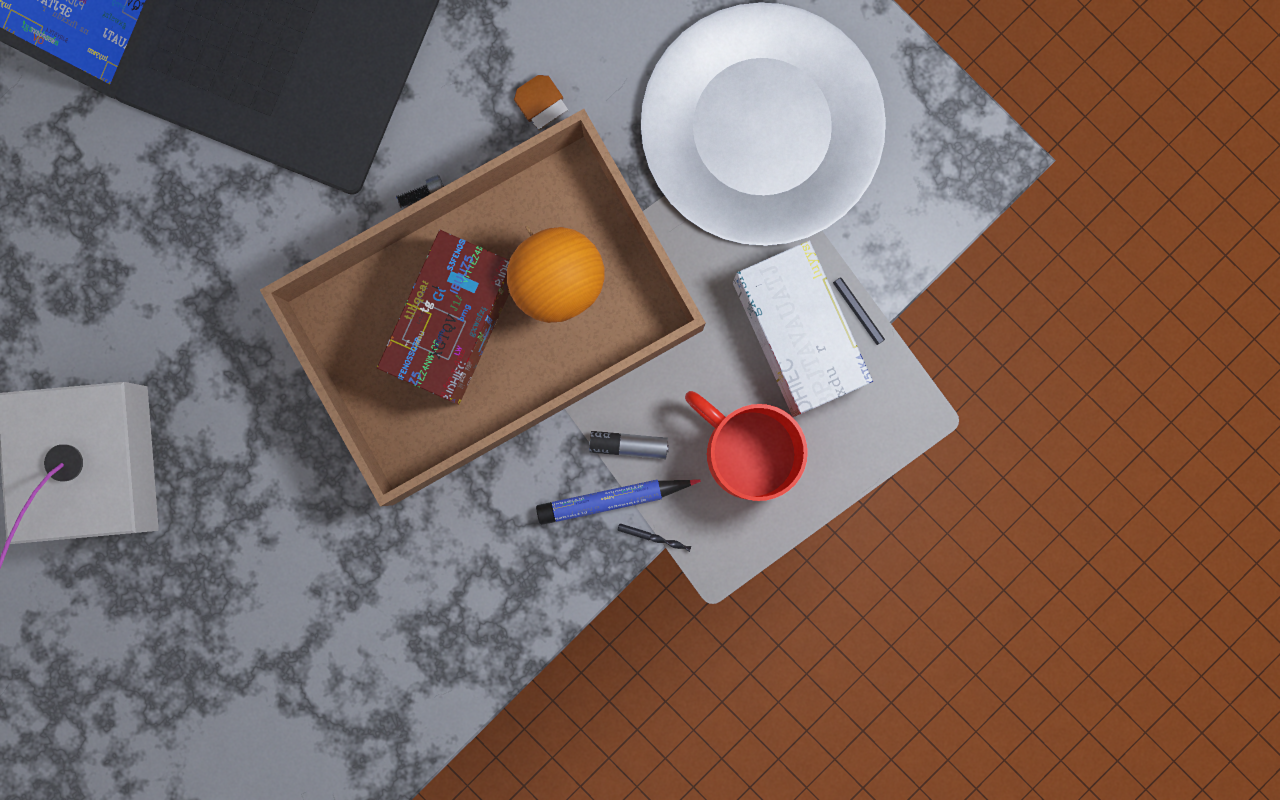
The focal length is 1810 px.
Estimate the camera's range to the spot at pixel 389,165.
Answer:
It's roughly 154 centimetres from the lens.
Need the closer of the spot at pixel 972,722 and the battery at 628,445 to the camera.
Answer:
Closer: the battery at 628,445
300 centimetres: is the bolt at 421,192 farther than that from the camera? (yes/no)
Answer:
No
What depth would a depth sensor at the camera report for the marker at 609,500?
Answer:
About 151 centimetres.
What's the camera's distance to the spot at pixel 1115,620?
Answer:
Somewhere near 246 centimetres.
please estimate depth for the mug at 753,449
Answer:
The mug at 753,449 sits about 152 centimetres away.
